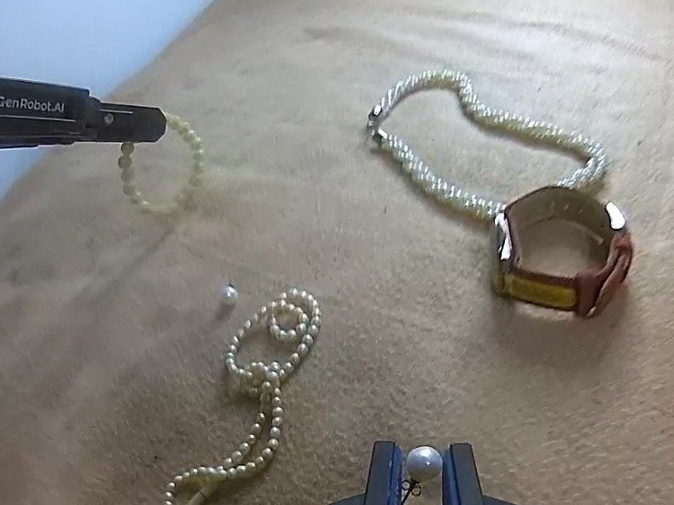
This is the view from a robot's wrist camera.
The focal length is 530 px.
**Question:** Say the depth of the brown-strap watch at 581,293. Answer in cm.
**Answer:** Around 18.5 cm

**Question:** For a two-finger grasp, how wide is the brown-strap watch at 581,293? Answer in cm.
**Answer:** Around 5.3 cm

